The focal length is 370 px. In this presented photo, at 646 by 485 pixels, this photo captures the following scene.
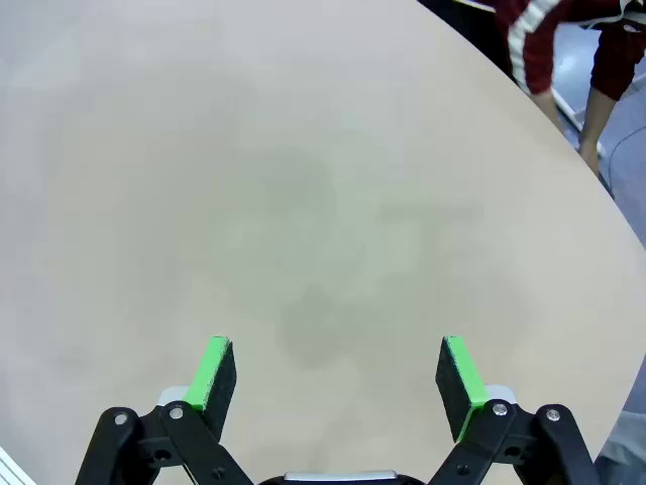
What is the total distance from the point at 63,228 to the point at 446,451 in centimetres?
36.0

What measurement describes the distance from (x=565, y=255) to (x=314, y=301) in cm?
25.4

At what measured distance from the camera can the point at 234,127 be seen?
26.6 centimetres

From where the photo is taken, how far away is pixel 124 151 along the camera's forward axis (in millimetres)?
249

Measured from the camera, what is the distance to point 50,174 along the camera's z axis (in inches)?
9.28

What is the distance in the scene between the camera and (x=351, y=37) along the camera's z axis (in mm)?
296

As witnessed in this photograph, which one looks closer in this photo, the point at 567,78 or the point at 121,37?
the point at 121,37

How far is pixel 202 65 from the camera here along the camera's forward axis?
0.268 metres

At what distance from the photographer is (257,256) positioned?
0.258m

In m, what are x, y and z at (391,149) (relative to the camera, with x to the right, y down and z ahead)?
(0.054, -0.083, 0.287)

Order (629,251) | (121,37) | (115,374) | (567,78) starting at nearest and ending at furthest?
(115,374)
(121,37)
(629,251)
(567,78)

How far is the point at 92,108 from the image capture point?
24.8 cm

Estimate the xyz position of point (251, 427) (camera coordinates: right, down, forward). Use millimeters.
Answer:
(-53, 129, 243)

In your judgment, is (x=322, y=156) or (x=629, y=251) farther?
(x=629, y=251)

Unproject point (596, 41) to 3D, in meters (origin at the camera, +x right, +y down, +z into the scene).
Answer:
(1.817, -1.402, 1.654)

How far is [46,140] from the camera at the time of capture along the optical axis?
0.237m

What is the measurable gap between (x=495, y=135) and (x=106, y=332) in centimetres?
37.3

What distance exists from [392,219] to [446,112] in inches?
4.67

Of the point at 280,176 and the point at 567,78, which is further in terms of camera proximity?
the point at 567,78

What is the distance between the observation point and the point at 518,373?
0.932 ft

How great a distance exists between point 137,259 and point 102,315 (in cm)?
5.1

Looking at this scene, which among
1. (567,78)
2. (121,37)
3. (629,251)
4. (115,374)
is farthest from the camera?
(567,78)

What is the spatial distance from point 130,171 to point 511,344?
34.6 cm
